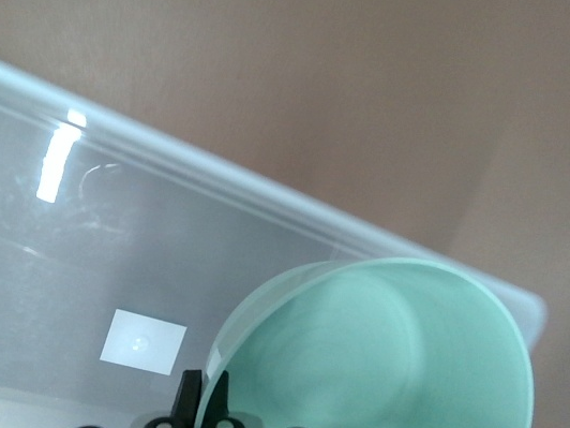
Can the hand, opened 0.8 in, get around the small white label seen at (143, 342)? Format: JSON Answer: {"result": false}
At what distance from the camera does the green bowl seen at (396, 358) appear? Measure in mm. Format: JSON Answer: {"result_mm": 180}
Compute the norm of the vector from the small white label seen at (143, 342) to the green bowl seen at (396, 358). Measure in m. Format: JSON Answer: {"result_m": 0.15}
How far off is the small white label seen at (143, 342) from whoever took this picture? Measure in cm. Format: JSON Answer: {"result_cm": 26}
